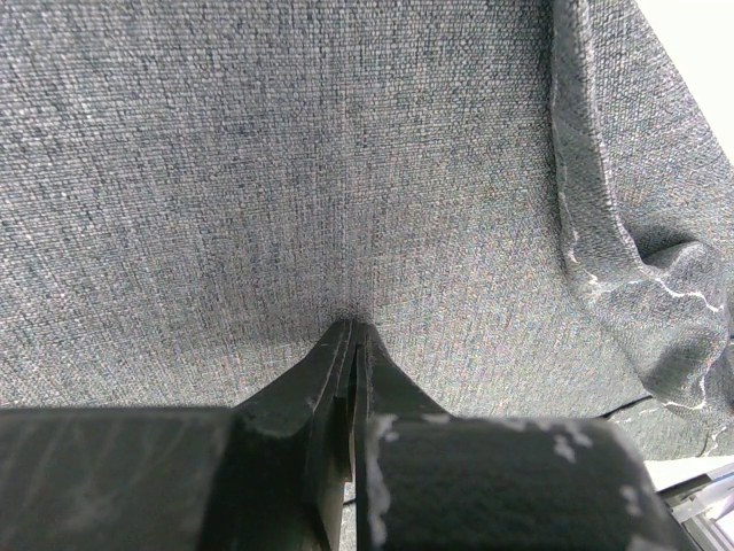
From the camera's point of view, is the surface at [328, 260] or the placemat at [288, 172] farther away? -> surface at [328, 260]
What's the camera's distance to the surface at [447, 392], in centimetres? Number only. -> 19.7
Determine the distance from the placemat at [288, 172] to the surface at [328, 260]. Answer in centimetres. Number only. -> 3.0
